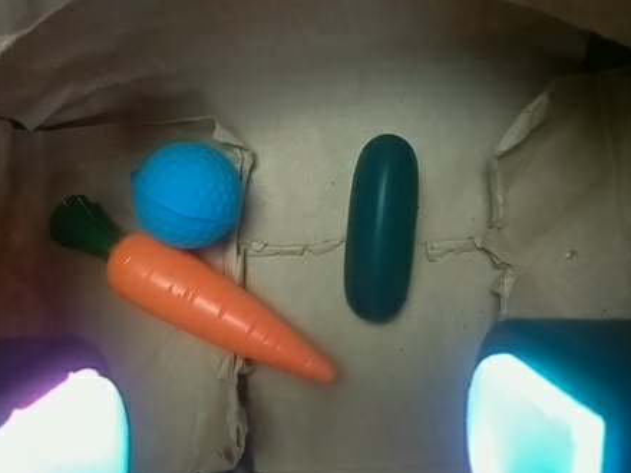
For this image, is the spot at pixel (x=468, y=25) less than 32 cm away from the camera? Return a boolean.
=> true
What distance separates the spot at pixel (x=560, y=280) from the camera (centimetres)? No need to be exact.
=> ~19 cm
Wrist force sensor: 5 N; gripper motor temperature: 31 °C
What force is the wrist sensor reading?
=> 5 N
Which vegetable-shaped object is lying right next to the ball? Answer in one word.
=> Carrot
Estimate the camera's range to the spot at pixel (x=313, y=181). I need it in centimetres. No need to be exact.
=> ~20 cm
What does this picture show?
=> It shows a ball, a toy carrot and a smooth oblong object lying on worn brown cardboard-like material between the glowing fingers of a gripper.
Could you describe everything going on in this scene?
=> A blue textured ball, an orange toy carrot with a green top, and a dark green rounded oblong object lie on a brownish, cardboard-like surface with torn edges. At the lower left and lower right, two dark gripper fingers with brightly glowing areas reach into view.
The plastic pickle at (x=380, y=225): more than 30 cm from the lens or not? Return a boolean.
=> false
